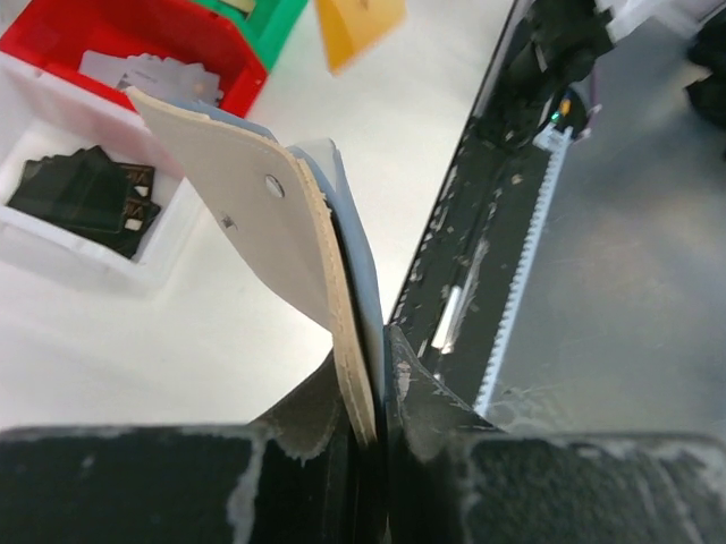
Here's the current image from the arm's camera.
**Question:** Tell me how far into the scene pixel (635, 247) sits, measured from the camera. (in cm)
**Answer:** Around 60.8cm

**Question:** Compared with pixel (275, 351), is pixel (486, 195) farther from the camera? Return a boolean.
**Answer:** True

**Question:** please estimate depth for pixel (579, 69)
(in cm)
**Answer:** Around 49.7cm

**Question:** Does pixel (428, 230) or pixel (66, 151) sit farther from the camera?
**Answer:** Pixel (428, 230)

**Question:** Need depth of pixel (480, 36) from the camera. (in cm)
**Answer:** Around 61.4cm

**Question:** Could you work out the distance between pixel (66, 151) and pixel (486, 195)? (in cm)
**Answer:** Around 42.6cm

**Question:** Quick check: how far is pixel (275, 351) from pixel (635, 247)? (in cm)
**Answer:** Around 46.4cm

